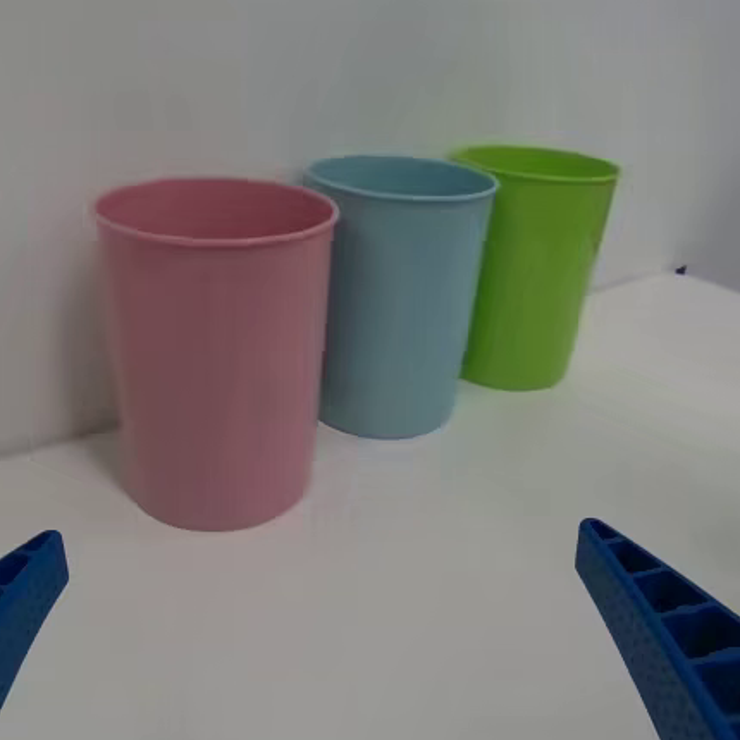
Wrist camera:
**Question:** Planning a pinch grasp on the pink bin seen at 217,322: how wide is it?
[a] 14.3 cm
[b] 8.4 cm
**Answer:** [a]

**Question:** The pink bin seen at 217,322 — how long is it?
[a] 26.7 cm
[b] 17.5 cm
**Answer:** [a]

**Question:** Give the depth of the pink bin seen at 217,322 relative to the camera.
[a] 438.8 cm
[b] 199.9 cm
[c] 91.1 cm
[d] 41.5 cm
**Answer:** [d]

